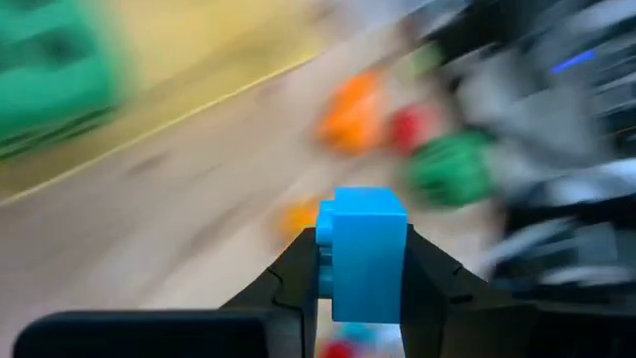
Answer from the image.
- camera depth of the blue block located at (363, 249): 9 cm
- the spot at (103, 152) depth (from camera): 22 cm
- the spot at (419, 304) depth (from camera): 7 cm
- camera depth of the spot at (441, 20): 53 cm
